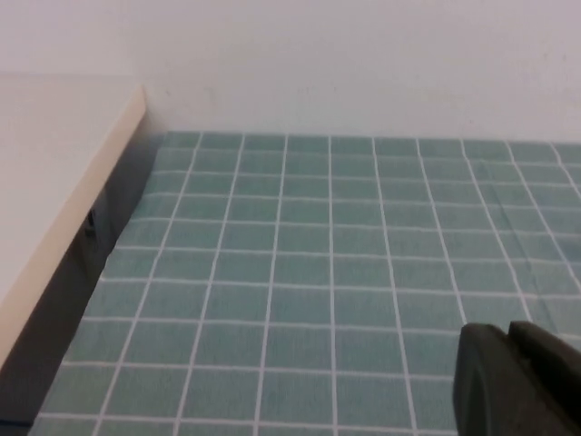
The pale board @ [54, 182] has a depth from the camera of 0.444 meters.
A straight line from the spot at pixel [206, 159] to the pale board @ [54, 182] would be 0.176 meters long.
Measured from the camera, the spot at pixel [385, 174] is 0.569 meters away.
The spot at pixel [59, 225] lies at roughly 0.412 meters from the camera.
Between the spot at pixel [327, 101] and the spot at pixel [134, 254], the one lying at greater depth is the spot at pixel [327, 101].
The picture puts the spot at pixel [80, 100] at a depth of 0.562 meters.
